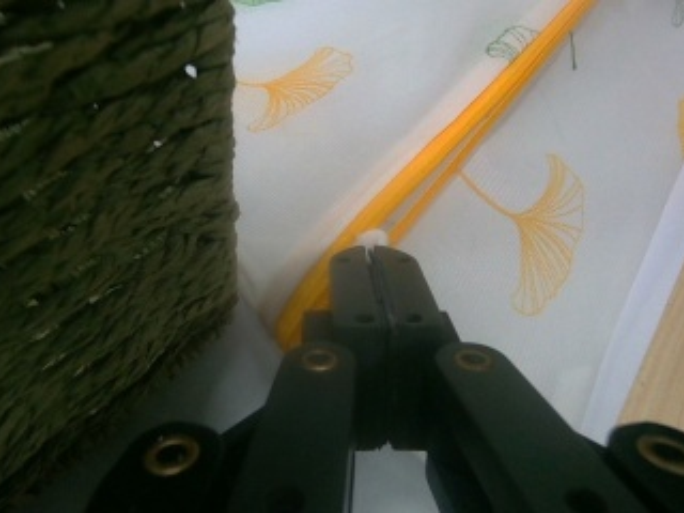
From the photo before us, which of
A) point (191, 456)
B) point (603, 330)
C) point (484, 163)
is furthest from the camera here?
point (484, 163)

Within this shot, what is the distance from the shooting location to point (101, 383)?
9.4cm

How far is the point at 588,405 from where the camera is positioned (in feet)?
0.486

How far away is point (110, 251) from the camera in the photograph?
2.75 inches

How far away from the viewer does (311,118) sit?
7.35 inches

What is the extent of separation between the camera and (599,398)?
0.151 m

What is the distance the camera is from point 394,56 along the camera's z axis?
0.696 feet

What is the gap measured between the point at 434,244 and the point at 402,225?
0.014m

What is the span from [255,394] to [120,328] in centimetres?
4.2

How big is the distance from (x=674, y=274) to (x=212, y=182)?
0.196m

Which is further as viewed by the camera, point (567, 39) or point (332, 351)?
point (567, 39)

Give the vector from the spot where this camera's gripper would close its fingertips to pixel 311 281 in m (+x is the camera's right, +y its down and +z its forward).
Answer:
(-0.015, 0.001, 0.028)

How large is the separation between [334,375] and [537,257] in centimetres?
13.4

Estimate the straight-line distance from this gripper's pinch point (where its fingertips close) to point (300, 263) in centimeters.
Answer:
4.1

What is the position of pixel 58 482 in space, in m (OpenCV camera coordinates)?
(-0.067, 0.054, 0.107)

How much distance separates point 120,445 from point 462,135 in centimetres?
16.8

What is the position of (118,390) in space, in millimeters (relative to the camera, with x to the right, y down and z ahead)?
(-50, 30, 102)

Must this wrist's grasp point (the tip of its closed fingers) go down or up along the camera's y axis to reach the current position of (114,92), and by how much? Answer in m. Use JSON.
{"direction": "up", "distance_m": 0.024}

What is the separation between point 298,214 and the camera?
16.4 centimetres

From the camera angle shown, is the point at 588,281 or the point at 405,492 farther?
the point at 588,281

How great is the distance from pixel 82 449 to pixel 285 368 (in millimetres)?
72

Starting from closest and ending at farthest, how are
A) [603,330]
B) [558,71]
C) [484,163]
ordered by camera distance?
[603,330], [484,163], [558,71]

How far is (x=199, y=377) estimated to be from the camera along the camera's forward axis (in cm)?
12.3

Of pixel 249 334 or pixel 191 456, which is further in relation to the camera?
pixel 249 334

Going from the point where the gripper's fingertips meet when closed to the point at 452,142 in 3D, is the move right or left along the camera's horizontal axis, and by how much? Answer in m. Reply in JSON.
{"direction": "right", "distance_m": 0.040}

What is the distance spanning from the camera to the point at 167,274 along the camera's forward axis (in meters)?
0.089

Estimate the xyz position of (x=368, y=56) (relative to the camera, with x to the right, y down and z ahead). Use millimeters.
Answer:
(12, -91, 209)
